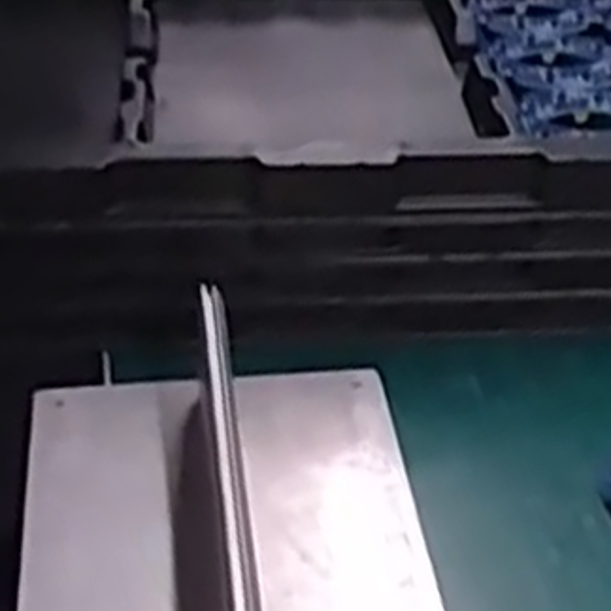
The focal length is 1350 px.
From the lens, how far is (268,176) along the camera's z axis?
55.2 centimetres

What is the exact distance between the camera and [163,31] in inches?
27.61

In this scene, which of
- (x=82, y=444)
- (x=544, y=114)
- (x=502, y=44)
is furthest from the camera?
(x=502, y=44)

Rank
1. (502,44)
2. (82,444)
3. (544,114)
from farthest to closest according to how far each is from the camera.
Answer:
(502,44) > (544,114) > (82,444)

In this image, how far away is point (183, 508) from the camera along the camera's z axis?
0.482 meters

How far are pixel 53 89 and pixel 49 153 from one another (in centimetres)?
10.5

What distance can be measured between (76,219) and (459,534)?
19.7 centimetres

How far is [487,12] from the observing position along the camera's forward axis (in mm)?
729

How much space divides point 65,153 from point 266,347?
0.123m

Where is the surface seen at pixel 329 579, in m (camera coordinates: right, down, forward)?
(0.008, 0.094, 0.462)

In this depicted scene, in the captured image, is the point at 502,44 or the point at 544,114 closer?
the point at 544,114

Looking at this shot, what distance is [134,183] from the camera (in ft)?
1.802

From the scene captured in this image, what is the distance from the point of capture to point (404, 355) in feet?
1.971

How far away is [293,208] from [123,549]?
0.164 meters

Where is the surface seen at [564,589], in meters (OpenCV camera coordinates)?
(0.092, 0.100, 0.475)

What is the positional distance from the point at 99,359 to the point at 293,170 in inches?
4.92

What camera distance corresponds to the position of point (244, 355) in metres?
0.599

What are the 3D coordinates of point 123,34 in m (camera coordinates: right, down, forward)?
(-0.089, -0.133, 0.665)

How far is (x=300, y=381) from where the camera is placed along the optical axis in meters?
0.558

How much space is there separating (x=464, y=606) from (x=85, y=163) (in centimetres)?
22.9

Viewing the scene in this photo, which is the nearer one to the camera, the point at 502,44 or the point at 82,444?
the point at 82,444

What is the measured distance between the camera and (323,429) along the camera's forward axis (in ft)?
1.764
